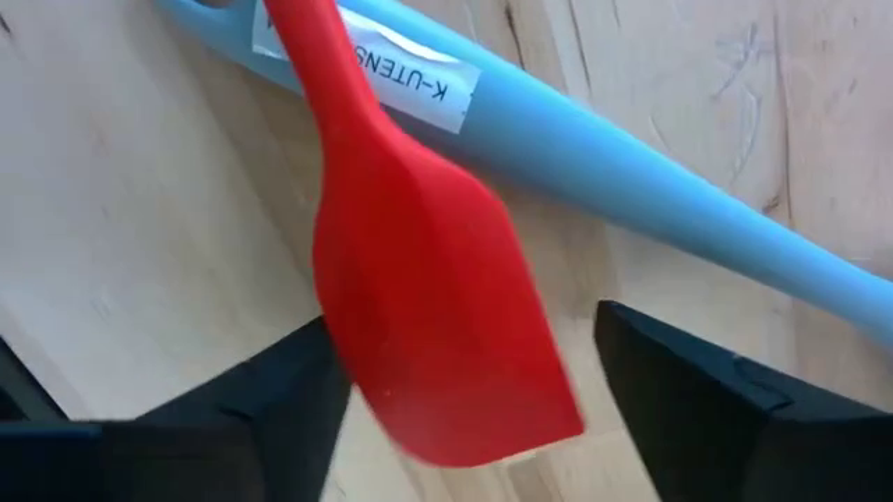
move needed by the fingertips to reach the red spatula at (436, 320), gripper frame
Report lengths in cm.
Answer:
left 1.2 cm / up 2.0 cm / back 3.2 cm
